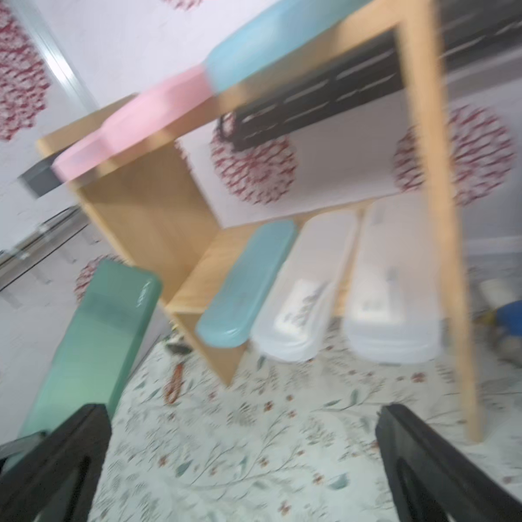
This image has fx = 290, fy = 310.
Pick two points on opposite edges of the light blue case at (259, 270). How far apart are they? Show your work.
True span ~ 21.1 cm
Opposite edges: (212, 346), (291, 221)
Span in the image = sqrt((291 - 212)**2 + (346 - 221)**2) = 148 px
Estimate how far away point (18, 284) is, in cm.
63.4
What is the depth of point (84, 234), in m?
0.751
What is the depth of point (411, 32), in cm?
15.0
